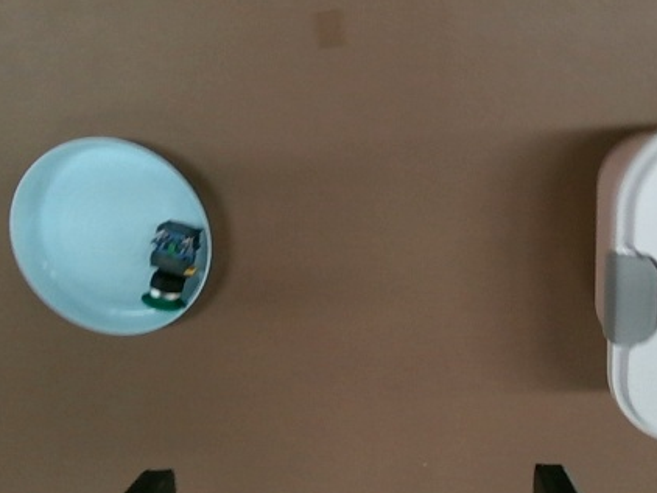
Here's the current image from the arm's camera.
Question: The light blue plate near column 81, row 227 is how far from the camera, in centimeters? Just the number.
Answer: 58.9

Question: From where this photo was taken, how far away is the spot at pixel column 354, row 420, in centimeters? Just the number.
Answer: 61.3

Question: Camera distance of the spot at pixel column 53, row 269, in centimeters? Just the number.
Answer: 60.3

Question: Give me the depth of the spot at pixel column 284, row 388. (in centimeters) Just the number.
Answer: 61.3

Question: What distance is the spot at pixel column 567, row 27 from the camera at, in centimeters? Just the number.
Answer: 48.4

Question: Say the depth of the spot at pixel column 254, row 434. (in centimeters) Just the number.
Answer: 63.2

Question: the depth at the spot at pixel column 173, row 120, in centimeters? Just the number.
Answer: 55.3

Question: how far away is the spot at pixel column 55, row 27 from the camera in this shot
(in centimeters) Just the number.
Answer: 54.4

